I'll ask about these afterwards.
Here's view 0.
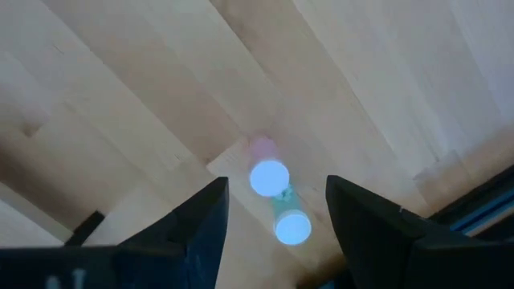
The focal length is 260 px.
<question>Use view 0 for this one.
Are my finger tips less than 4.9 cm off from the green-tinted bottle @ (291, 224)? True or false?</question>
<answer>false</answer>
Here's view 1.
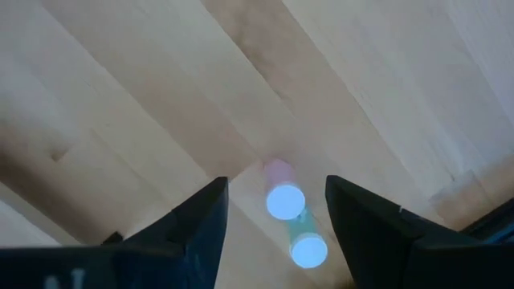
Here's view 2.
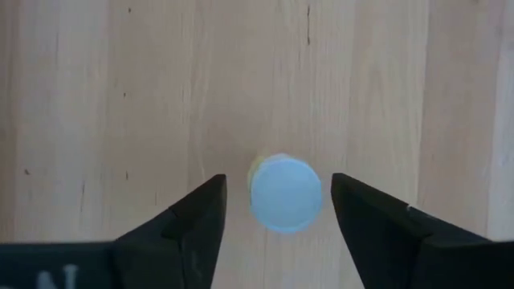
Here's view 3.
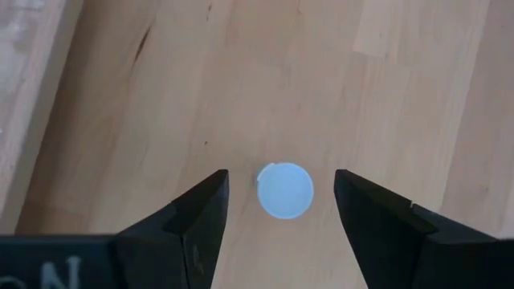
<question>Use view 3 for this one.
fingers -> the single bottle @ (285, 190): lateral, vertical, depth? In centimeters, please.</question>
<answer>right 0.3 cm, down 0.6 cm, forward 0.7 cm</answer>
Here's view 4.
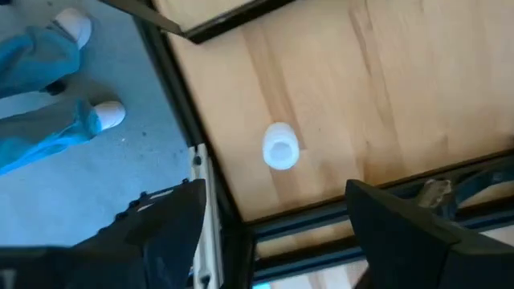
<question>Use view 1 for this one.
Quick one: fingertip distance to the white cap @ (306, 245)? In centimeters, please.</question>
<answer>approx. 9.8 cm</answer>
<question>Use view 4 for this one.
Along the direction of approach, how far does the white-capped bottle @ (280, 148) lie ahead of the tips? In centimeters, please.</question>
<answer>approx. 10.9 cm</answer>
